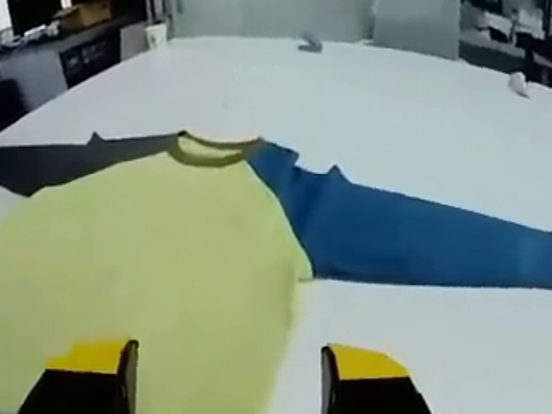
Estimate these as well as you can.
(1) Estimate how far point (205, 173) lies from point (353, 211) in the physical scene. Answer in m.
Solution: 0.181 metres
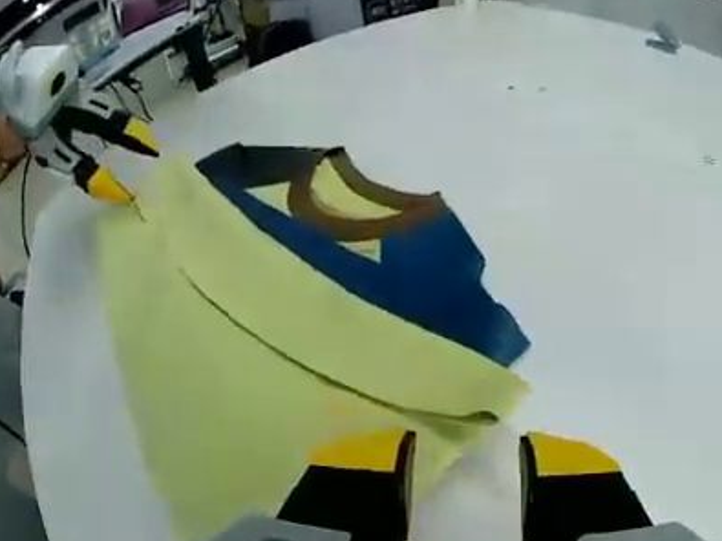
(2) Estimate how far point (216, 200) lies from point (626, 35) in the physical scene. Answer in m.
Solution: 0.790 metres
